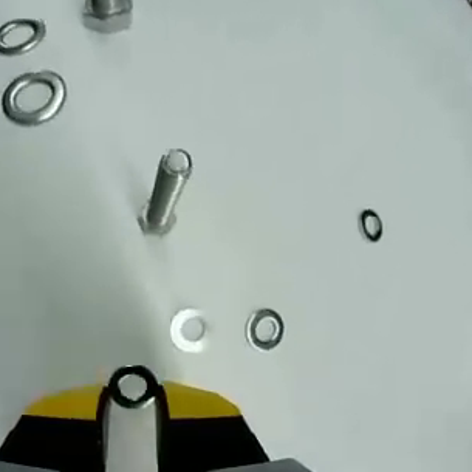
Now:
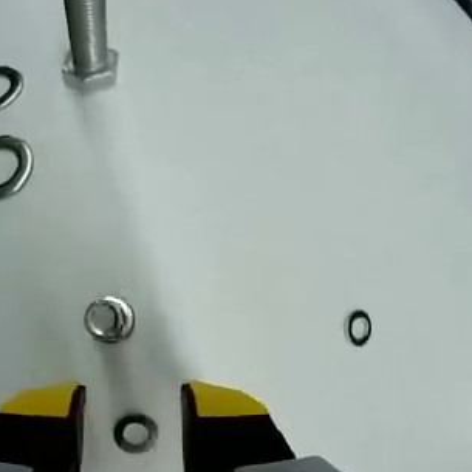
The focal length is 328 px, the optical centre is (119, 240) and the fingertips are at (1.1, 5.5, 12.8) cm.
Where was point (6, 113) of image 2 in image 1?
[32, 55]
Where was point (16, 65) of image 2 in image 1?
[34, 16]
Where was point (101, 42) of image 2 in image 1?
out of view
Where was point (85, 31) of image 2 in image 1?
out of view
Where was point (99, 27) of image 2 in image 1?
out of view
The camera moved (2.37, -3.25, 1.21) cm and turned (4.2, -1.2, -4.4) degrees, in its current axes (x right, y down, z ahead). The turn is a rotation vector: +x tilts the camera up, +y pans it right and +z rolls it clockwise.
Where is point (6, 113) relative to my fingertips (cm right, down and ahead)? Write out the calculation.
Match in image 1: (32, 55)
Lens distortion: significant, but it mostly cancels in the depth
Without the rotation = (32, 55) rotated by (-4.2, 1.2, 4.4) degrees = (55, 81)
Parallax in x = 55 - 6 = 49 px
Pixels from centre = 55 - 119 = -64 px
Depth = (focal length * move right - pixels from centre * move ahead) / parallax = (328 * 2.37 - (-64) * 1.21) / 49 = (777.36 - (-77.44)) / 49 = 854.8 / 49 = 17.4 cm
Right of the camera: about -6.6 cm
Down from the camera: about -7.5 cm
Offset = (right, down, depth) - fingertips = (-6.6, -7.5, 17.4) - (1.1, 5.5, 12.8) = (-7.7, -13.0, 4.6) cm
Between the fingers? no
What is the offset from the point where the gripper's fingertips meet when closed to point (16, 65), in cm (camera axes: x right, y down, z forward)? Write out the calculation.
Match in image 1: (34, 16)
Lens distortion: significant, but it mostly cancels in the depth
Without the rotation = (34, 16) rotated by (-4.2, 1.2, 4.4) degrees = (61, 45)
Parallax in x = 61 - 16 = 45 px
Pixels from centre = 61 - 119 = -58 px
Depth = (focal length * move right - pixels from centre * move ahead) / parallax = (328 * 2.37 - (-58) * 1.21) / 45 = (777.36 - (-70.18)) / 45 = 847.54 / 45 = 18.8 cm
Right of the camera: about -6.8 cm
Down from the camera: about -11.7 cm
Offset = (right, down, depth) - fingertips = (-6.8, -11.7, 18.8) - (1.1, 5.5, 12.8) = (-7.9, -17.2, 6.0) cm
Between the fingers? no
